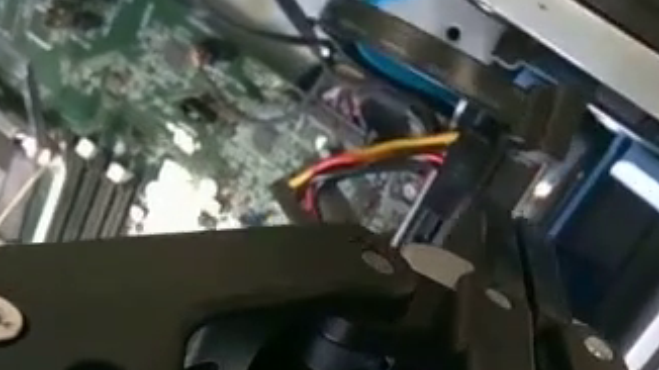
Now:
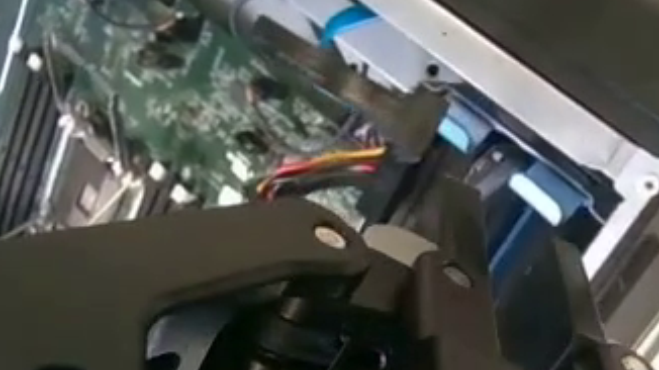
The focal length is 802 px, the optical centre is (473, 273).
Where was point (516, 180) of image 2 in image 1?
[619, 166]
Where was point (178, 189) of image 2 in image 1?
[114, 167]
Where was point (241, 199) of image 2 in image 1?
[192, 176]
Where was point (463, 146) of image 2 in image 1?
hidden
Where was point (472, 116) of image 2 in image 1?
hidden
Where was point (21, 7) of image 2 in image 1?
out of view
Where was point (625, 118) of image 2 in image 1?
out of view
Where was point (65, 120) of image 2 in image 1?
out of view
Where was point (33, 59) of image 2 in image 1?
out of view
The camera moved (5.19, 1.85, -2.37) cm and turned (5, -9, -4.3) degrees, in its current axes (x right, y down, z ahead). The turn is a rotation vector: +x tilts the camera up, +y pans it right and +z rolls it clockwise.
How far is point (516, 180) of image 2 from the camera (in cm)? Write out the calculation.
Same point in image 1: (619, 166)
Lens distortion: small
With the camera's turn undone = (619, 166) rotated by (-5, 9, 4.3) degrees = (758, 250)
Parallax in x = 758 - 516 = 242 px
Pixels from centre = 758 - 473 = 285 px
Depth = (focal length * move right - pixels from centre * move ahead) / parallax = (802 * 5.19 - 285 * (-2.37)) / 242 = (4162.38 - (-675.45)) / 242 = 4837.83 / 242 = 20.0 cm
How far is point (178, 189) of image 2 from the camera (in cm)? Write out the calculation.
Same point in image 1: (114, 167)
Lens distortion: small
With the camera's turn undone = (114, 167) rotated by (-5, 9, 4.3) degrees = (264, 221)
Parallax in x = 264 - 178 = 86 px
Pixels from centre = 264 - 473 = -209 px
Depth = (focal length * move right - pixels from centre * move ahead) / parallax = (802 * 5.19 - (-209) * (-2.37)) / 86 = (4162.38 - 495.33) / 86 = 3667.05 / 86 = 42.6 cm
